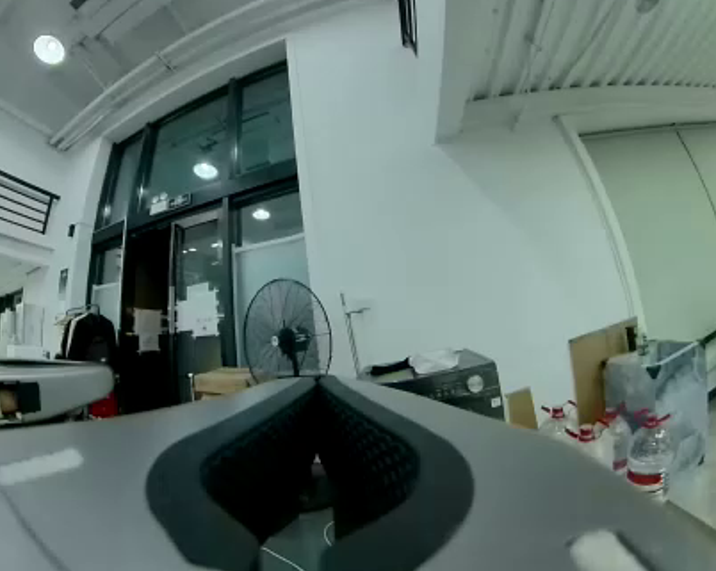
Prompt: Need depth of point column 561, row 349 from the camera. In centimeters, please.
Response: 161.9 cm

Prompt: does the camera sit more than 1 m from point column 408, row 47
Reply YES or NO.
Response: YES

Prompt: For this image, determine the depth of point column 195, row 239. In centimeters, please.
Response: 256.9 cm

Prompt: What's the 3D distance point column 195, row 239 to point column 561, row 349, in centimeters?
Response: 339.7 cm

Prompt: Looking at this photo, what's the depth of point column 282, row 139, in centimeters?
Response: 257.4 cm

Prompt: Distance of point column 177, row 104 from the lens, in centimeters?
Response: 286.0 cm

